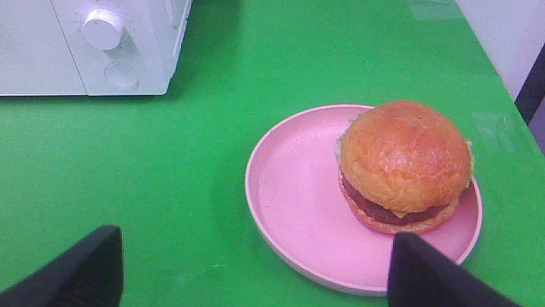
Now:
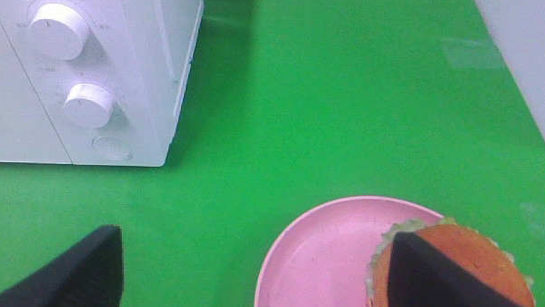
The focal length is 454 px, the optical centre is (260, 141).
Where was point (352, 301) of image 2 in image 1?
[328, 184]
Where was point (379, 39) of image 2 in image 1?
[352, 0]
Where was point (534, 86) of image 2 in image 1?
[485, 26]
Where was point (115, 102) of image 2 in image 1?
[124, 27]
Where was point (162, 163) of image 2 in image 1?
[164, 91]
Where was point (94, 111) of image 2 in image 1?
[108, 32]
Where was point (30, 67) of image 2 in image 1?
out of view
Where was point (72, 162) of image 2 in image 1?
[86, 93]
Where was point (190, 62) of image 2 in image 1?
[187, 19]
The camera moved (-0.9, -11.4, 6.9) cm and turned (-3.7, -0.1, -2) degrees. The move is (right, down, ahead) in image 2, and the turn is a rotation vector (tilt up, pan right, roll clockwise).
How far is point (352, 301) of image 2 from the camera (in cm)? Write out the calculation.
In image 1: (328, 184)
Lens distortion: small
Without the rotation = (328, 184) rotated by (3.7, 0.1, 2) degrees = (327, 157)
Disparity in y = 157 - 301 = -144 px
Pixels from centre = 157 - 141 = 16 px
Depth = (focal length · move down - pixels from centre · move ahead) / disparity = (454 · (-11.4) - 16 · 6.9) / (-144) = (-5175.6 - 110.4) / (-144) = -5286 / (-144) = 36.7 cm
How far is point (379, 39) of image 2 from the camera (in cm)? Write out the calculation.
In image 1: (352, 0)
Lens distortion: small
Without the rotation = (352, 0) rotated by (3.7, 0.1, 2) degrees = (360, -29)
Disparity in y = -29 - 39 = -68 px
Pixels from centre = -29 - 141 = -170 px
Depth = (focal length · move down - pixels from centre · move ahead) / disparity = (454 · (-11.4) - (-170) · 6.9) / (-68) = (-5175.6 - (-1173)) / (-68) = -4002.6 / (-68) = 58.9 cm
